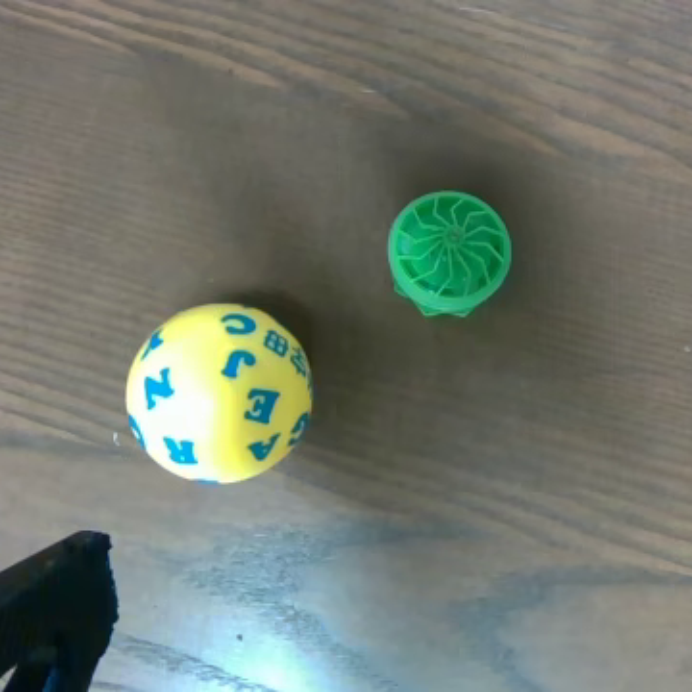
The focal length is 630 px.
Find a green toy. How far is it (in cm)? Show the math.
Pixel: (446, 233)
Edge pixels: (449, 191), (449, 314)
Apparent span = 314 − 191 = 123 px
Physical span ≈ 5.2 cm
Depth = focal length × physical span ÷ apparent span = 630 × 5.2 ÷ 123 = 26.6 cm
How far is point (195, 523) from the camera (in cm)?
25.4
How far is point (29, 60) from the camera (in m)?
0.291
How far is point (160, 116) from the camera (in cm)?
29.0
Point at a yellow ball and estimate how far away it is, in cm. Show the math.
Pixel: (220, 375)
Edge pixels: (127, 393), (310, 393)
Apparent span = 310 − 127 = 183 px
Physical span ≈ 6.1 cm
Depth = focal length × physical span ÷ apparent span = 630 × 6.1 ÷ 183 = 21.0 cm
